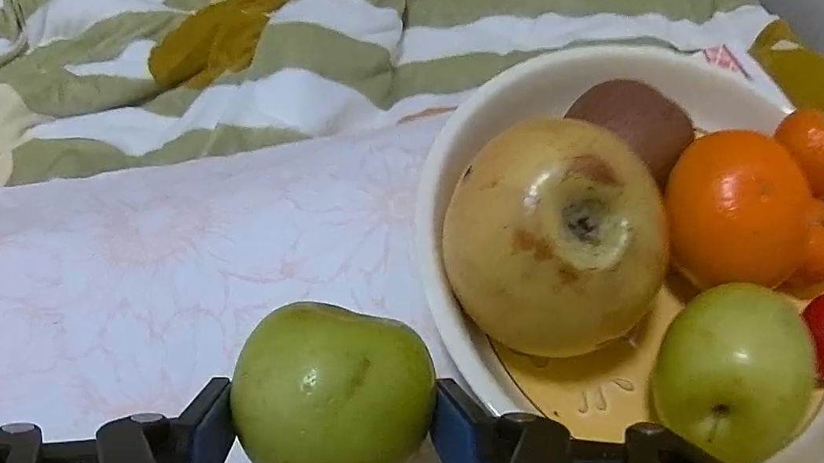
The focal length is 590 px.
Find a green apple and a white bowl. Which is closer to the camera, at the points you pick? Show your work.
Green apple: at (331, 386), depth ≈ 11.9 cm
White bowl: at (717, 98), depth ≈ 22.0 cm
Comparison: 11.9 < 22.0
Closer to the camera: green apple
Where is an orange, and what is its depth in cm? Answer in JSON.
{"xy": [739, 198], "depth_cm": 15.5}
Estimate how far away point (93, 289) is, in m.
0.240
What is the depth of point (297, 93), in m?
0.505
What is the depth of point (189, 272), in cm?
23.7
